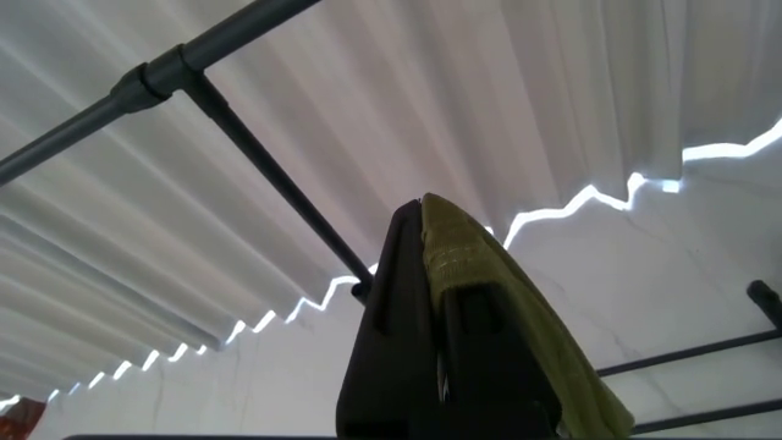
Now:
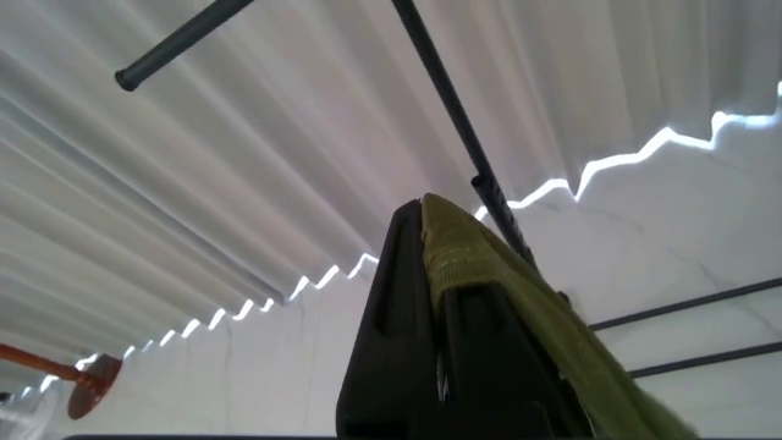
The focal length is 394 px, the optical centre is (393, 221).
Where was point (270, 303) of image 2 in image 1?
[204, 348]
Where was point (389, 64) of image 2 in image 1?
[311, 123]
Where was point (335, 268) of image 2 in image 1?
[272, 313]
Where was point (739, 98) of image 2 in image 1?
[651, 162]
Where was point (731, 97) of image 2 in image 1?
[644, 160]
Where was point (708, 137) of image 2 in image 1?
[625, 198]
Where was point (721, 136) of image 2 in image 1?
[637, 197]
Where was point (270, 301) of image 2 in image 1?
[204, 346]
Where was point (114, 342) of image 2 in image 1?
[37, 386]
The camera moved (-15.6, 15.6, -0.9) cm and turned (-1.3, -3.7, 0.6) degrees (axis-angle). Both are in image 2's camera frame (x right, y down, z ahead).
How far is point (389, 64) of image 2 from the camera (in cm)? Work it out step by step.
Same point in image 1: (311, 123)
Lens distortion: small
Corrected for the turn = (311, 123) rotated by (1.3, 3.7, -0.6) degrees = (336, 115)
Disparity in x = 336 - 389 = -53 px
Pixels from centre = 336 - 393 = -57 px
Depth = (focal length × move right - pixels from centre × move ahead) / disparity = (394 × (-15.6) - (-57) × (-0.9)) / (-53) = (-6146.4 - 51.3) / (-53) = -6197.7 / (-53) = 116.9 cm
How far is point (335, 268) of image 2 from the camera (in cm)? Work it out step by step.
Same point in image 1: (272, 313)
Lens distortion: small
Corrected for the turn = (272, 313) rotated by (1.3, 3.7, -0.6) degrees = (301, 303)
Disparity in y = 303 - 268 = 35 px
Pixels from centre = 303 - 221 = 82 px
Depth = (focal length × move down - pixels from centre × move ahead) / disparity = (394 × 15.6 - 82 × (-0.9)) / 35 = (6146.4 - (-73.8)) / 35 = 6220.2 / 35 = 177.7 cm
